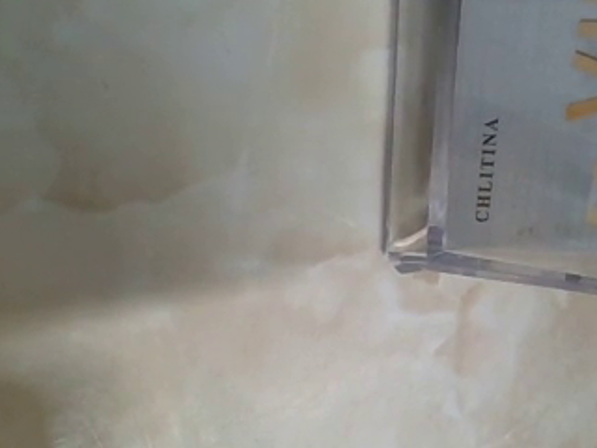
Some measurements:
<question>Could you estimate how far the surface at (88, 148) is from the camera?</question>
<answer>about 8.8 centimeters</answer>
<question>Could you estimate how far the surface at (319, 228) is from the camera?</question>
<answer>about 12.1 centimeters</answer>
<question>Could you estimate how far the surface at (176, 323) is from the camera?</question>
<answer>about 10.3 centimeters</answer>
